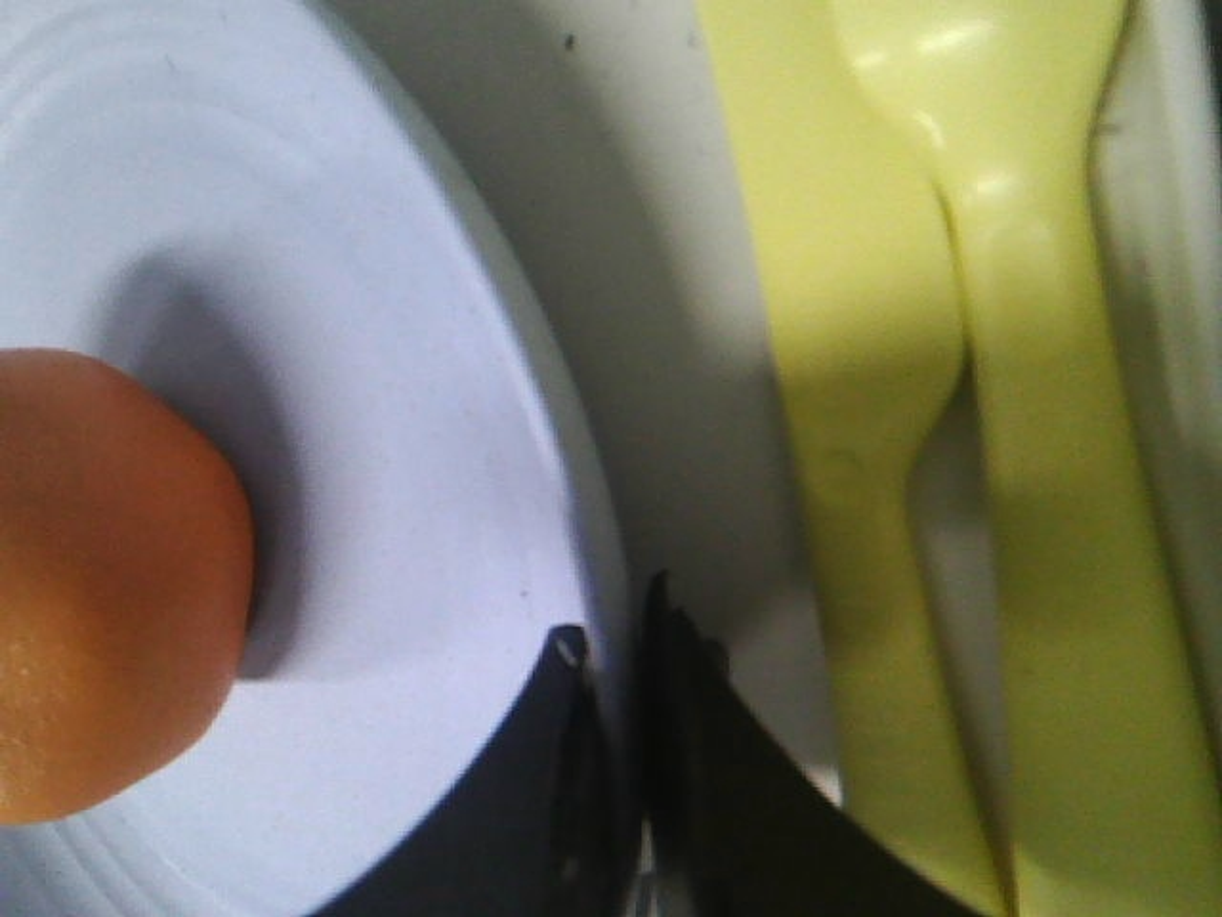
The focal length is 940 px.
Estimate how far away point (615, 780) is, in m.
0.086
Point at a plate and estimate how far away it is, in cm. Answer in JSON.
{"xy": [239, 220], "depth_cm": 14.8}
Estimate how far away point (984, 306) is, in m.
0.093
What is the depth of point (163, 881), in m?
0.203
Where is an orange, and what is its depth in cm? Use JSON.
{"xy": [125, 514], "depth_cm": 13.4}
